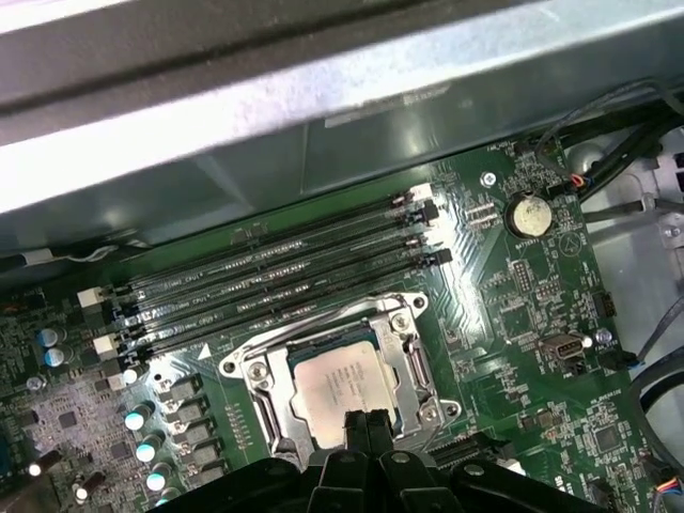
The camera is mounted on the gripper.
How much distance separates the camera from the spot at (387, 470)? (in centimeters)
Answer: Around 10.1 cm.
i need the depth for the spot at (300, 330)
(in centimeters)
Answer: Its depth is about 19.9 cm.
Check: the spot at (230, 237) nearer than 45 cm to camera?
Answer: yes
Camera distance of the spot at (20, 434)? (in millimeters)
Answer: It's roughly 189 mm from the lens.
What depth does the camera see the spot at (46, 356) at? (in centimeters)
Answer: 18.2 cm from the camera.
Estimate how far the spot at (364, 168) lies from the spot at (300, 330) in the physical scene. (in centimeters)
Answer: Looks like 8.0 cm.
